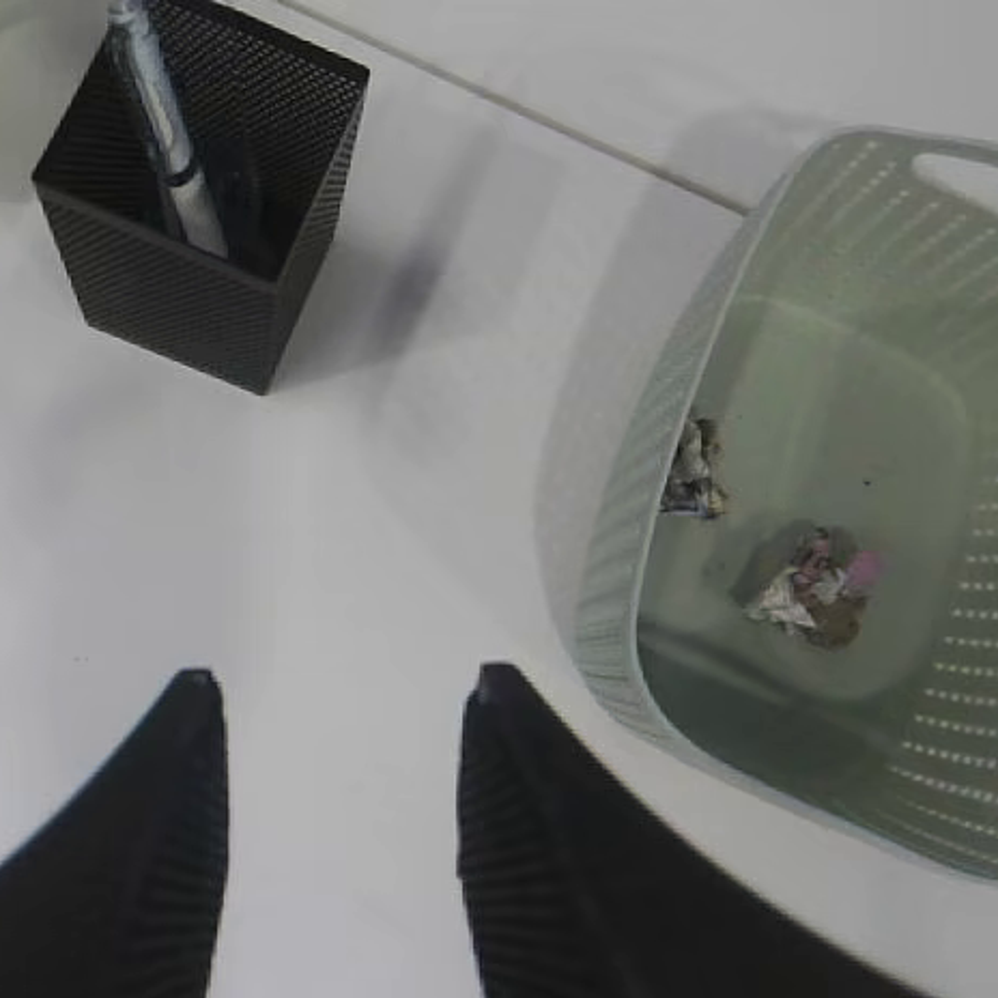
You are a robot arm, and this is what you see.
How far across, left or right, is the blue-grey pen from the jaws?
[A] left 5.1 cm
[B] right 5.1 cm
A

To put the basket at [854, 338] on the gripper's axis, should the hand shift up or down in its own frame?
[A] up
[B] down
B

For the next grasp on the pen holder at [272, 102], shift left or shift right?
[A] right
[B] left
B

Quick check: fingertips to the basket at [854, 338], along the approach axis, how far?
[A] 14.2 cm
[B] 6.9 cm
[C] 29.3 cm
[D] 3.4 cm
C

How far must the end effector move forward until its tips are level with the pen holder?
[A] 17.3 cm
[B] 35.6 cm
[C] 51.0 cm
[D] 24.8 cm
D

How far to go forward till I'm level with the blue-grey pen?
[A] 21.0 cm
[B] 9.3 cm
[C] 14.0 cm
A

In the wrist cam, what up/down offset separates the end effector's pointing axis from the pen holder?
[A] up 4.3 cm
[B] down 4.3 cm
A

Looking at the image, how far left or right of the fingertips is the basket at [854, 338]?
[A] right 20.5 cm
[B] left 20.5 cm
A

